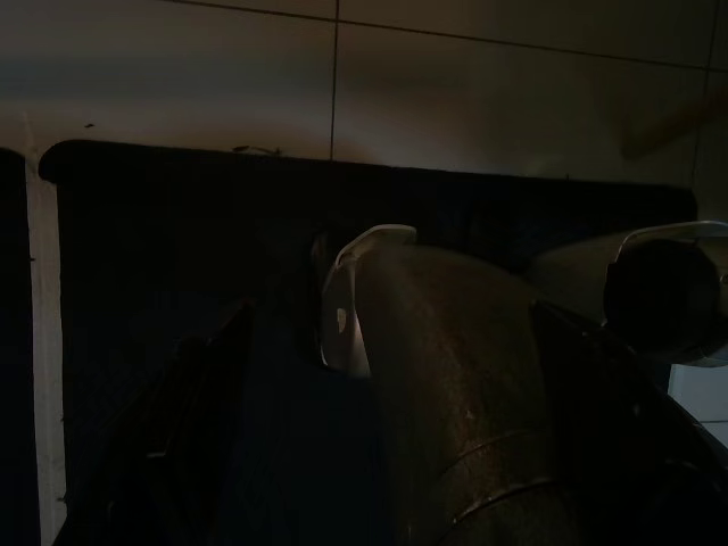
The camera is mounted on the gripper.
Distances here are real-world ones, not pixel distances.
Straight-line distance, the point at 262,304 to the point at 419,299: 43.7 cm.
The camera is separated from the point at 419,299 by 14.5 cm.
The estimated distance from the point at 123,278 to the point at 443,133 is 42.6 cm.
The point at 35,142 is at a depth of 50.4 cm.
